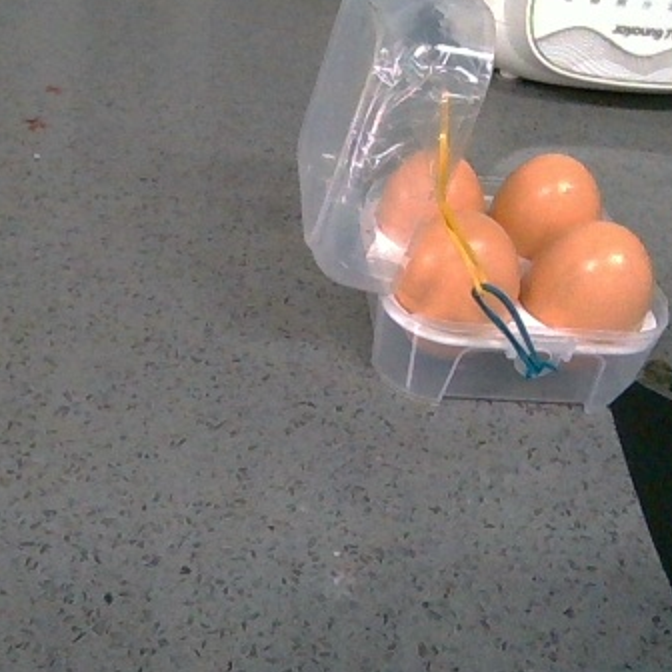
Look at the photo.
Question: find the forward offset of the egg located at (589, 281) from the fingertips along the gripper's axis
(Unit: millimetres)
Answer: 135 mm.

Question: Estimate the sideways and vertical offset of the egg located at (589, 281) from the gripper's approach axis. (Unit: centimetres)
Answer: Right by 11.0 cm / down by 7.6 cm.

